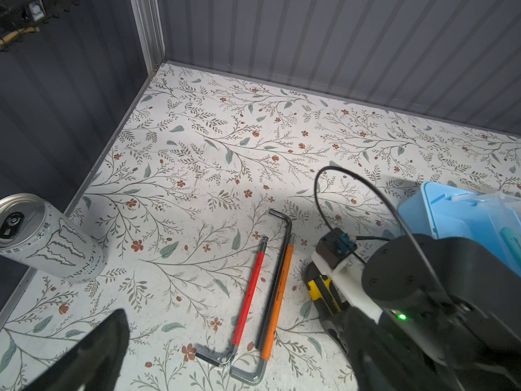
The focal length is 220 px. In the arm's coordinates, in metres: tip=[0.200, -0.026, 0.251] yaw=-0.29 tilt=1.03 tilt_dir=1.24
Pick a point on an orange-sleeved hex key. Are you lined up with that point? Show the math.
Orange-sleeved hex key: pixel (247, 378)
Going straight down, the gripper lands at: (219, 337)
Gap right in the picture ≈ 0.036 m
Gap up in the picture ≈ -0.041 m
Picture right, in the arm's axes = (cos(yaw), sin(yaw)) = (cos(-0.29), sin(-0.29)) = (0.958, -0.286)
Picture up, in the arm's axes = (-sin(yaw), cos(yaw)) = (0.286, 0.958)
Move = gap right × picture right + gap up × picture up = 0.036 × (0.958, -0.286) + (-0.041) × (0.286, 0.958) = (0.023, -0.050) m
Target = tip + move = (0.200, -0.026) + (0.023, -0.050) = (0.223, -0.076) m
Length of the move = √(0.023² + (-0.050)²) = 0.055 m
Lined up (within 0.02 m)? 0.055 ≥ 0.02, so no
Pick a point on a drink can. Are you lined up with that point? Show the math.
Drink can: pixel (25, 231)
Going straight down, the gripper lands at: (219, 337)
Gap right in the picture ≈ -0.186 m
Gap up in the picture ≈ 0.077 m
Picture right, in the arm's axes = (cos(yaw), sin(yaw)) = (cos(-0.29), sin(-0.29)) = (0.958, -0.286)
Picture up, in the arm's axes = (-sin(yaw), cos(yaw)) = (0.286, 0.958)
Move = gap right × picture right + gap up × picture up = -0.186 × (0.958, -0.286) + 0.077 × (0.286, 0.958) = (-0.156, 0.127) m
Target = tip + move = (0.200, -0.026) + (-0.156, 0.127) = (0.044, 0.101) m
Length of the move = √((-0.156)² + 0.127²) = 0.201 m
Lined up (within 0.02 m)? 0.201 ≥ 0.02, so no
